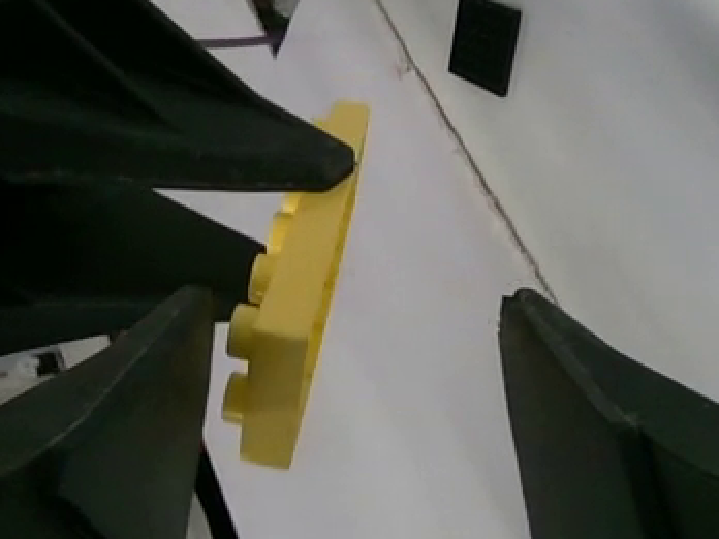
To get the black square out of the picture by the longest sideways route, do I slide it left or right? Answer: left
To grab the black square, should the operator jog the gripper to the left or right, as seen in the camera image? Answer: right
